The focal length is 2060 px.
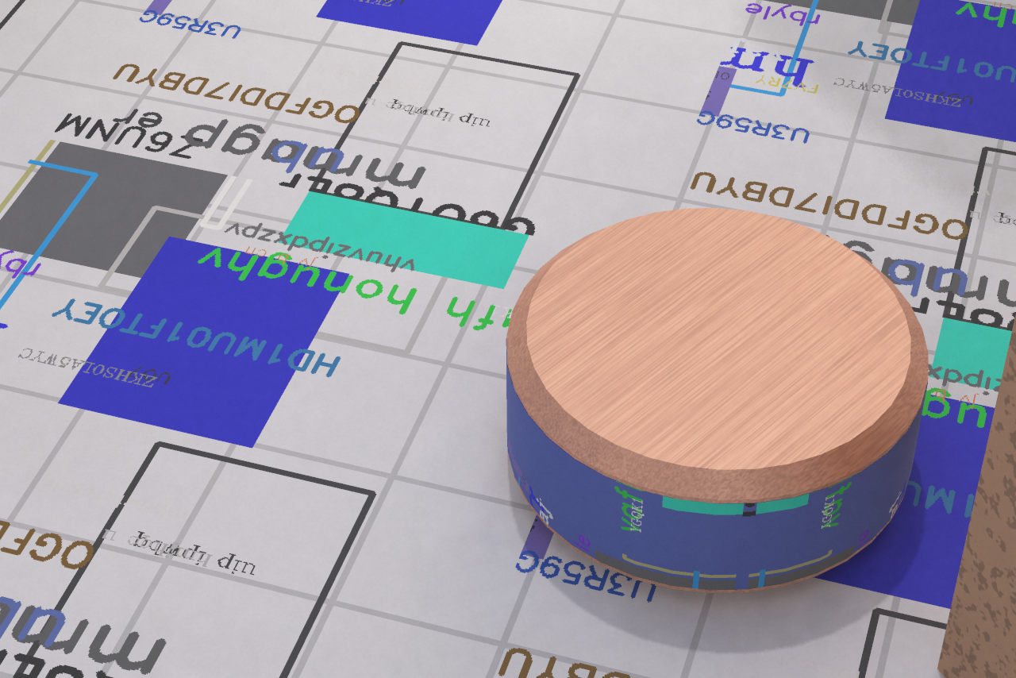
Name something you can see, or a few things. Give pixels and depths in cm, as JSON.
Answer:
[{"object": "can", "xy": [713, 399], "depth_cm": 40.0}]

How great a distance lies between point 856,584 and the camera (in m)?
0.411

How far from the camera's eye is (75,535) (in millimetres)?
422

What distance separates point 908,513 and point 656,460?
6.7 cm

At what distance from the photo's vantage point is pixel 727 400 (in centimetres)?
40.0

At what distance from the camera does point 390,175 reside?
0.507 meters

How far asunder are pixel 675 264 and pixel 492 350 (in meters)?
0.053

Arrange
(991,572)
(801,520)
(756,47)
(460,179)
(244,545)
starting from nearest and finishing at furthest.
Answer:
(991,572) → (801,520) → (244,545) → (460,179) → (756,47)

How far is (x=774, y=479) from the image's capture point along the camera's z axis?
1.269 feet

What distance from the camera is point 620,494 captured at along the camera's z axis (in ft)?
1.289

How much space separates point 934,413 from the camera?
0.446 m

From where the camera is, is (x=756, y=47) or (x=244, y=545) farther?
(x=756, y=47)

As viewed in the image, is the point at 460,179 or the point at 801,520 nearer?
the point at 801,520

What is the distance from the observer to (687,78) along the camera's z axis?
0.536m

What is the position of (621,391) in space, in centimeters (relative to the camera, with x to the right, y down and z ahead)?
(2.2, 1.0, 40.2)

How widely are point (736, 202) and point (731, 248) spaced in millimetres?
68

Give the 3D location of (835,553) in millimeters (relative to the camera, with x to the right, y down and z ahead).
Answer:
(64, 42, 406)

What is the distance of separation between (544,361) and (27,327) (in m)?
0.131
